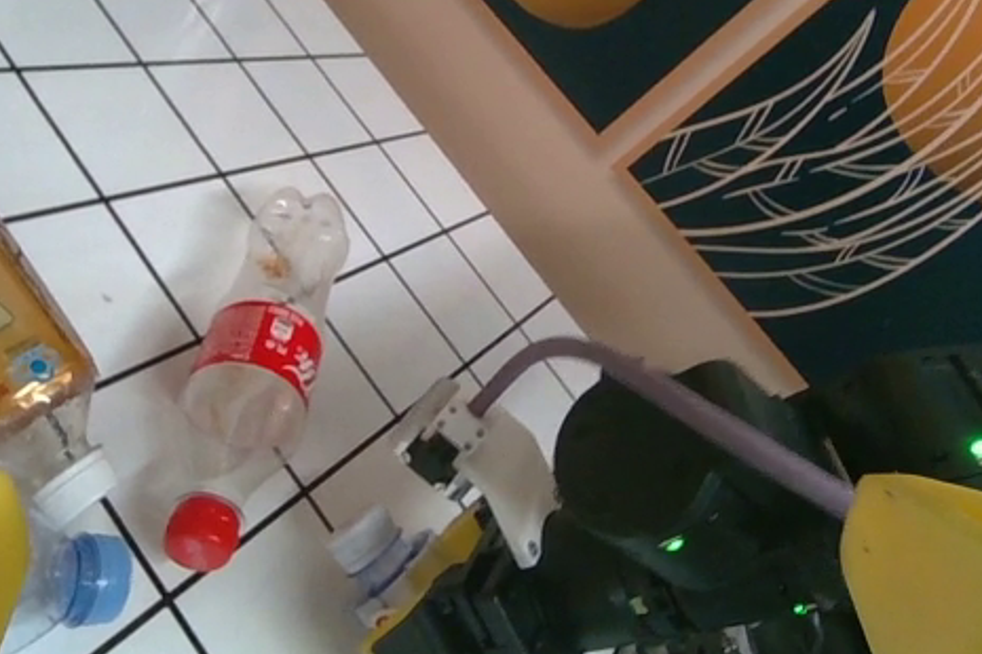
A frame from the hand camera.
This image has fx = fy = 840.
Operator: If I rotate the picture 270 degrees clockwise, is the gripper above or below the white cap at [91, 477]?
Robot: above
Operator: Turned upside down by a half turn, would the image show the white cap at [91, 477] in its left half?
Robot: no
